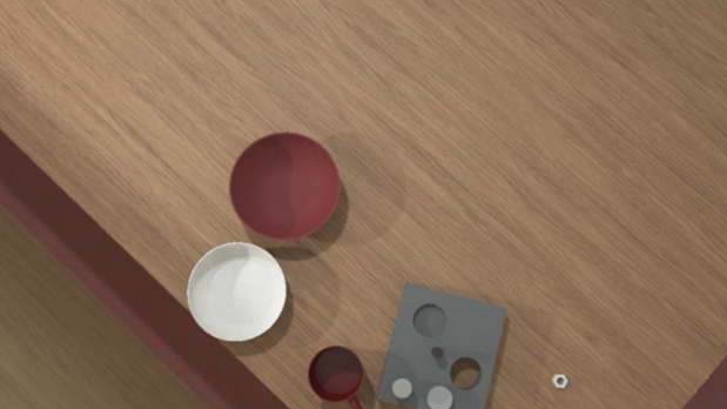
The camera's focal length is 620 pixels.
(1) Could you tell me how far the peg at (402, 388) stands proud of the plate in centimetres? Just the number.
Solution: 4.3
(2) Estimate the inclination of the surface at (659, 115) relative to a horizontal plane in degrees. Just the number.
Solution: 0
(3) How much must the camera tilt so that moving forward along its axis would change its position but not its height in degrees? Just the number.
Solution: 79
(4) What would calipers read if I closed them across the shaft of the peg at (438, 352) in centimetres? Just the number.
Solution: 1.6
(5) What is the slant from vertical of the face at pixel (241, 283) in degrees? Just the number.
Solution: 90
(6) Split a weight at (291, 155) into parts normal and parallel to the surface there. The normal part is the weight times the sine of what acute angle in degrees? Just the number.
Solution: 52
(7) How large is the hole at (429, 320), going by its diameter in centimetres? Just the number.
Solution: 5.3
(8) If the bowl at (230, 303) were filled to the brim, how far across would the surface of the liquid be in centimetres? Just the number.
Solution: 15.0
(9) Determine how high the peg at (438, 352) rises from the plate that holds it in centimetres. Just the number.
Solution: 3.2
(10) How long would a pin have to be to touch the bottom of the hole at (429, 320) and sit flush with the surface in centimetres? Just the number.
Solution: 1.1
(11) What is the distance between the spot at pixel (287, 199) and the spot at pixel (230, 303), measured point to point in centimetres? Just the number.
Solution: 19.2
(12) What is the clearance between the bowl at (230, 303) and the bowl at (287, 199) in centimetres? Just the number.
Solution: 1.8
